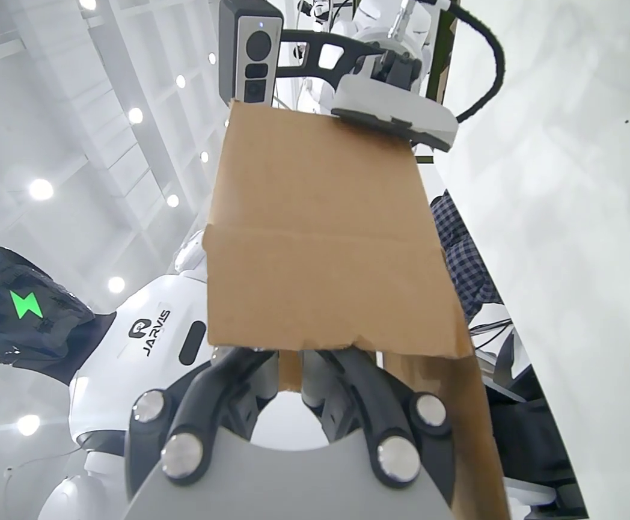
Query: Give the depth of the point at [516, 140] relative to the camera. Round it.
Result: about 0.3 m
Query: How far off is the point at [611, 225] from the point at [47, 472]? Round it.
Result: about 5.2 m
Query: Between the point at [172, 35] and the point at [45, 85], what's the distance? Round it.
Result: about 2.5 m
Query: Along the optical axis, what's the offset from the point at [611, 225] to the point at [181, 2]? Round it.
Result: about 4.6 m
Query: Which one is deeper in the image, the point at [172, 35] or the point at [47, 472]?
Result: the point at [172, 35]
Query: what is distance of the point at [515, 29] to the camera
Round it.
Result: about 0.3 m
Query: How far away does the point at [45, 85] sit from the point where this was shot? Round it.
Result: about 3.3 m
